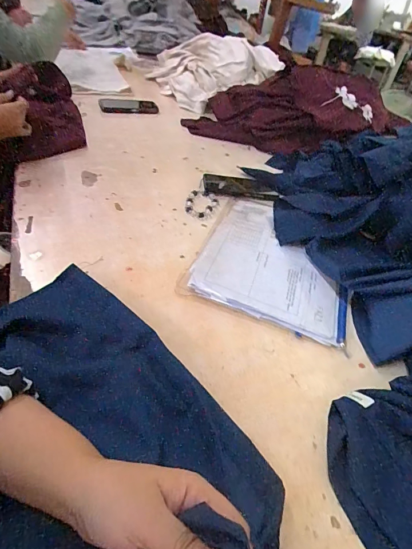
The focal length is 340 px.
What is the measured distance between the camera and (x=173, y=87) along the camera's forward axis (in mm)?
1134

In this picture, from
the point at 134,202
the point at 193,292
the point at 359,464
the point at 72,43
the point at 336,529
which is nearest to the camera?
the point at 336,529

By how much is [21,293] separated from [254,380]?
1.094 feet

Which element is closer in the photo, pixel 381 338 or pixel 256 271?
pixel 381 338

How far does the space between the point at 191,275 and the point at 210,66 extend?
105.1cm

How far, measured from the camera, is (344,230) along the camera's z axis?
58.2cm

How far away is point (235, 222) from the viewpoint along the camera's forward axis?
636mm

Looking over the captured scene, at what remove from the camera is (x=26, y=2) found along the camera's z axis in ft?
6.625

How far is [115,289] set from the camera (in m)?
0.496

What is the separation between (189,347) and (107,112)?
853 millimetres

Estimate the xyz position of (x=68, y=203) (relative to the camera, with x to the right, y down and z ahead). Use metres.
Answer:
(-0.254, -0.132, 0.631)

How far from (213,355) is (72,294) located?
0.200m

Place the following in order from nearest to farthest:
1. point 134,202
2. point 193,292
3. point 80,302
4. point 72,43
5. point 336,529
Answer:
point 336,529, point 80,302, point 193,292, point 134,202, point 72,43

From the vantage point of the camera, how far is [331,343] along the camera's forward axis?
45.8cm

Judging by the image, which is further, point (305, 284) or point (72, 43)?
point (72, 43)

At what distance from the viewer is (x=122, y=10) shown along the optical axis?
72.44 inches

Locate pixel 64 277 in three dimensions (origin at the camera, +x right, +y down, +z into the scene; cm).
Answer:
(-19.5, 0.4, 47.0)

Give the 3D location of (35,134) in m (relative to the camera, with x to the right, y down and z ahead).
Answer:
(-0.349, -0.286, 0.694)

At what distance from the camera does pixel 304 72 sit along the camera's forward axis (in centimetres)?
97.7

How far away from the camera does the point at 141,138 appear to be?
893mm

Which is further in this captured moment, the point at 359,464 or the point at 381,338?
the point at 381,338

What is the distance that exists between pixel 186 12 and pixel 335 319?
2.242 m

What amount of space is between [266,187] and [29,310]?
21.95 inches
